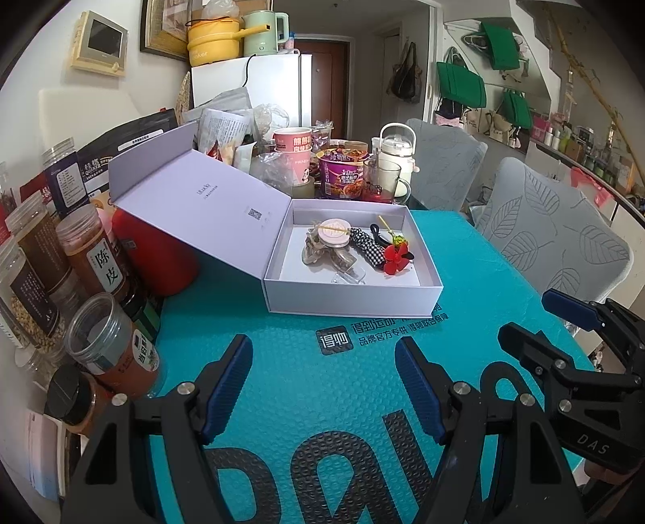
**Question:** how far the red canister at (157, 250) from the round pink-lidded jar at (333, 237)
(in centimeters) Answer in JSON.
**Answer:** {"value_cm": 25.5}

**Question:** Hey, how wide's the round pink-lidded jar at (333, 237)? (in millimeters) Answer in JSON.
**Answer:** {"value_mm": 49}

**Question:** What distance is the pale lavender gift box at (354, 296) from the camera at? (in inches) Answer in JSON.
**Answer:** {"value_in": 11.4}

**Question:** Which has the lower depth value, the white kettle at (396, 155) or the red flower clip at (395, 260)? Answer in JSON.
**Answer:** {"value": "red flower clip"}

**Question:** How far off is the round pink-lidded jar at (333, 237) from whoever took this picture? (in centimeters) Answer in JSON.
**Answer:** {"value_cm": 36.2}

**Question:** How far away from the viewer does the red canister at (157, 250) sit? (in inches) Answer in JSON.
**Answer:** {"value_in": 11.1}

